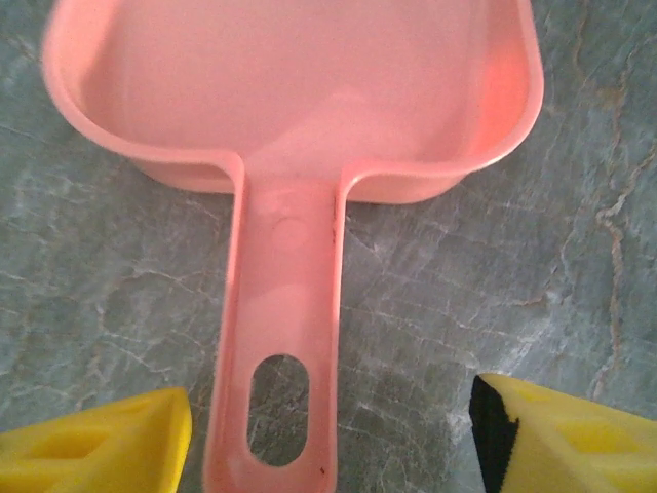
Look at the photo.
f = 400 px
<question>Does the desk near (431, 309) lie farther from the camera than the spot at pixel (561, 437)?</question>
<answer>Yes</answer>
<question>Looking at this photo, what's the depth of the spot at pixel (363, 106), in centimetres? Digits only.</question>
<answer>13.9</answer>
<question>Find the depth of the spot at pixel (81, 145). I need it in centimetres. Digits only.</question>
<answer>13.2</answer>
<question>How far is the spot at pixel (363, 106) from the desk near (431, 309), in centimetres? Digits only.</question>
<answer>7.2</answer>
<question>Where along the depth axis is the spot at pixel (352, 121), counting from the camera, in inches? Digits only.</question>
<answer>5.4</answer>
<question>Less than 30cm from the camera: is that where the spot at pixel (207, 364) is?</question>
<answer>Yes</answer>
